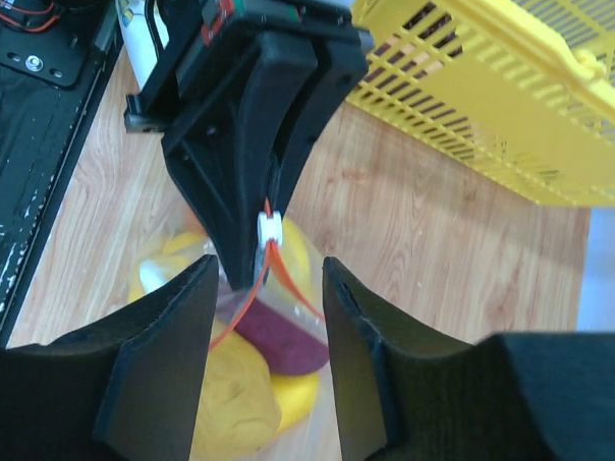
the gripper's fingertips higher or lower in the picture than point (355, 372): higher
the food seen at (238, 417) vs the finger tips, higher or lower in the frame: lower
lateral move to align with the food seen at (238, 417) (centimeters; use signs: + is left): 2.2
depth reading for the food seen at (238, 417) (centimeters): 23.9
